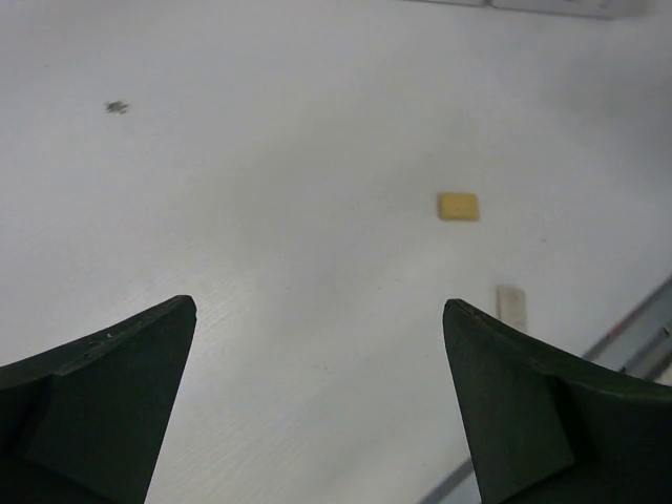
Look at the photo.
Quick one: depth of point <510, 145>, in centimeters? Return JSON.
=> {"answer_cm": 39}
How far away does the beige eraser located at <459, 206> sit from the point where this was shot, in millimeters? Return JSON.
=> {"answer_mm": 362}
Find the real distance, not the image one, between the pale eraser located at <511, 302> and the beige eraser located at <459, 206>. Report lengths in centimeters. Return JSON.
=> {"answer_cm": 9}
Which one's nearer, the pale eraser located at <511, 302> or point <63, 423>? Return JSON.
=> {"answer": "point <63, 423>"}
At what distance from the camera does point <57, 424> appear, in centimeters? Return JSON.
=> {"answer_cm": 8}
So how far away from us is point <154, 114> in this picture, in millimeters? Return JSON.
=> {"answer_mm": 390}
